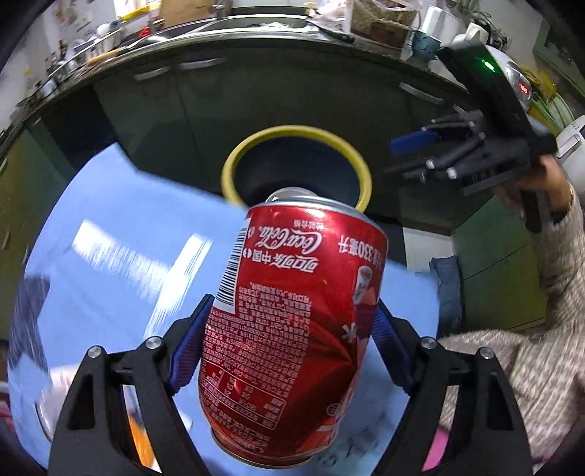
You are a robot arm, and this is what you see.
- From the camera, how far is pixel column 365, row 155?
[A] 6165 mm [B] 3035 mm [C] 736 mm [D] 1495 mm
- C
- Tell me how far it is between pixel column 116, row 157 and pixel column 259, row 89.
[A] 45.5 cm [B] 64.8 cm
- A
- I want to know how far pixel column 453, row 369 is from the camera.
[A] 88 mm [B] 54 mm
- B
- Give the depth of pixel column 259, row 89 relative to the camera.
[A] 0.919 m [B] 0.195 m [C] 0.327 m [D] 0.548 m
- D
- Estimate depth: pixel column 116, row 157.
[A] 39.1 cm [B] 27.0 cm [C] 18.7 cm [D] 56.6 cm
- B
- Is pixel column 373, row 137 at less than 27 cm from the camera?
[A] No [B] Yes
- A
